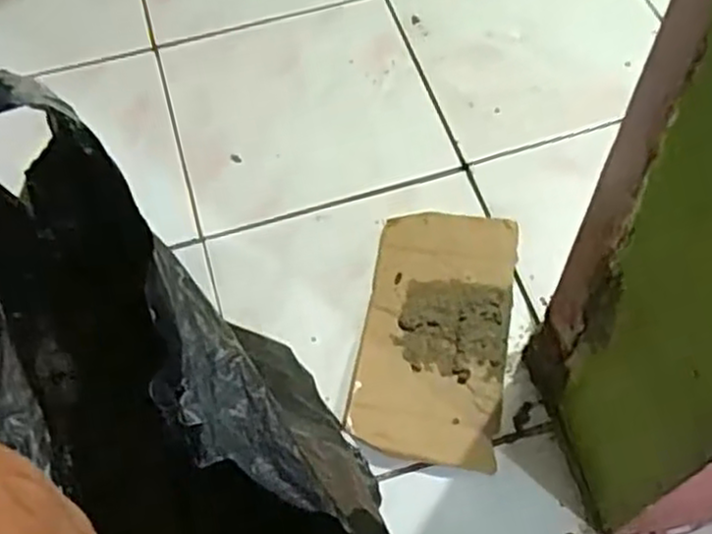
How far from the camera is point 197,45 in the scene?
37.54 inches

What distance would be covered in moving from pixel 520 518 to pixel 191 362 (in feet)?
1.160

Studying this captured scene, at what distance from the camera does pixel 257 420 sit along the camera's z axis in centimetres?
41.8

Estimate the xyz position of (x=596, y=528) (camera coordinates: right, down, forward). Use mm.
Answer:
(207, 225, 615)

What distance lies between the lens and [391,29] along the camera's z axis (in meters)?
0.931

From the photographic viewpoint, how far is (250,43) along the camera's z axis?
94.8 cm

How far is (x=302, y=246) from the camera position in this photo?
2.551 feet

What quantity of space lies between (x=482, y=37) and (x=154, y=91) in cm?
40.5

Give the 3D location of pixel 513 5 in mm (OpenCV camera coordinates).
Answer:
(194, -319, 923)

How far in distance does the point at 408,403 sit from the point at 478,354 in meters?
0.084

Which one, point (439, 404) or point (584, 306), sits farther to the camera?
point (439, 404)

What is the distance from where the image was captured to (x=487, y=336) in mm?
702

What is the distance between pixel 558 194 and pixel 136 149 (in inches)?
20.11

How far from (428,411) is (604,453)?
0.165m

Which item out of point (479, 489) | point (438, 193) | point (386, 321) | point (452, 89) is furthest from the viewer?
point (452, 89)

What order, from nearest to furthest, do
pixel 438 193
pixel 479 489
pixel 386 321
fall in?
pixel 479 489 < pixel 386 321 < pixel 438 193

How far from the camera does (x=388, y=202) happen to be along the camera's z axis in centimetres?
79.9

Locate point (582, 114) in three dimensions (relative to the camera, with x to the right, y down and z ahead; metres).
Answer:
(0.262, -0.174, 0.855)

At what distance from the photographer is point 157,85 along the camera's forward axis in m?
0.930

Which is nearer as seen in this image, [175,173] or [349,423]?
[349,423]

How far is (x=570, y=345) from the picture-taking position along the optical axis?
1.952ft

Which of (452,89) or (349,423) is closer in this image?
(349,423)

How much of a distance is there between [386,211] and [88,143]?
443 millimetres
